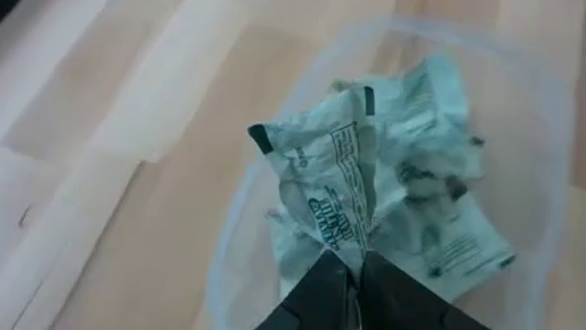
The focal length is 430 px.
- the sachet at pixel (346, 246) camera range: 9.6 cm.
- viewer distance to point (382, 308): 7.6 cm.
- depth at point (564, 170): 18.5 cm.
